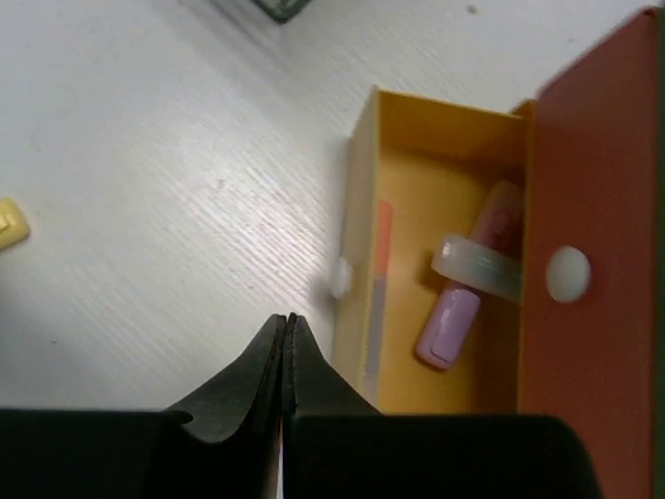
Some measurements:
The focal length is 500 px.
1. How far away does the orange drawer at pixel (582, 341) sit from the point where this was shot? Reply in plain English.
18.8 cm, roughly.
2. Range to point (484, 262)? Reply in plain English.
Roughly 27.8 cm.
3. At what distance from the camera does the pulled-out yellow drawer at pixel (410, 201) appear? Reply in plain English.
Its depth is about 30.8 cm.
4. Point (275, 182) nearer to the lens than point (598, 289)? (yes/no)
no
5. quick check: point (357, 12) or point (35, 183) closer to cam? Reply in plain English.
The nearer one is point (35, 183).
